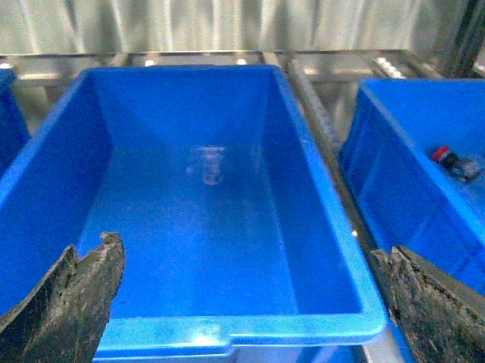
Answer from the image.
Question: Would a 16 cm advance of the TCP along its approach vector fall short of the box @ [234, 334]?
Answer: no

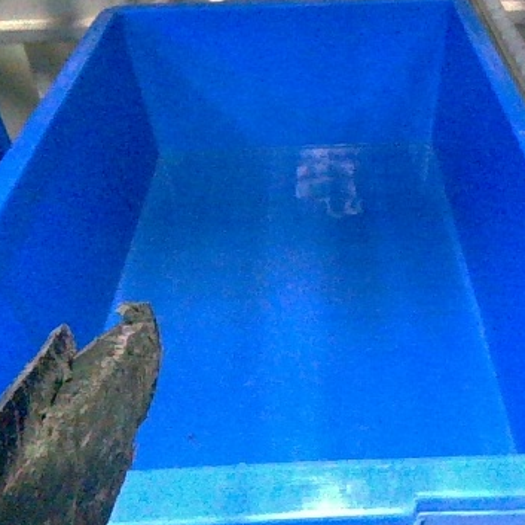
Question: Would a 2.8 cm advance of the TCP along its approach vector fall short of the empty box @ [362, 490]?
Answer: yes

